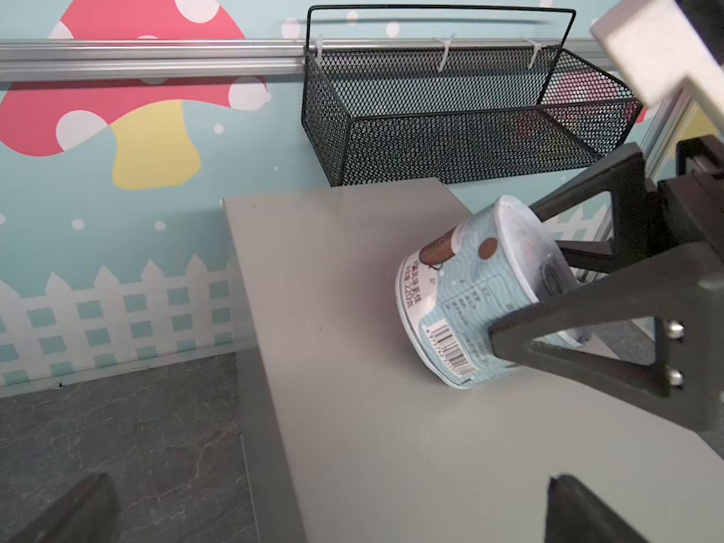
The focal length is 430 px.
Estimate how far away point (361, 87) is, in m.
0.551
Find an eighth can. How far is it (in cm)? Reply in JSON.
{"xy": [470, 291], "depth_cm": 19.6}
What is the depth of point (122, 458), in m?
0.547
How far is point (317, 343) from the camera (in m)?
0.252
